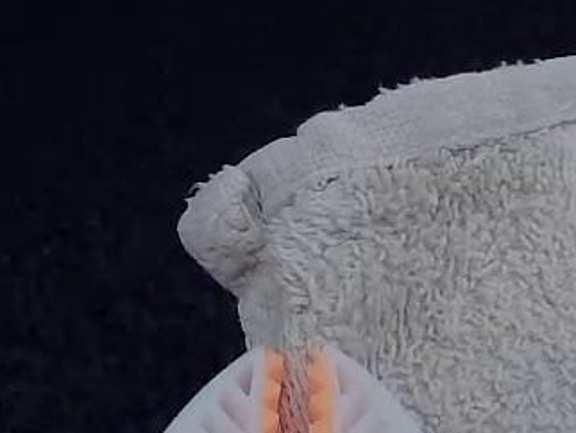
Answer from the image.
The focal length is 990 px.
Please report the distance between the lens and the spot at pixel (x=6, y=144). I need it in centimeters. 22.6 cm from the camera.
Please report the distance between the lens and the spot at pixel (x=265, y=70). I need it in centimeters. 24.3 cm from the camera.
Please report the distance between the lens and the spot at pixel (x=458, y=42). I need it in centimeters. 25.5 cm from the camera.
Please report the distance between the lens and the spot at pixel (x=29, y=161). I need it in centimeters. 22.4 cm from the camera.
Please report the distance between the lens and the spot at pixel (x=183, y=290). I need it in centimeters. 21.1 cm from the camera.
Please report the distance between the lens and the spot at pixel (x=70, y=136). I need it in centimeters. 22.8 cm from the camera.
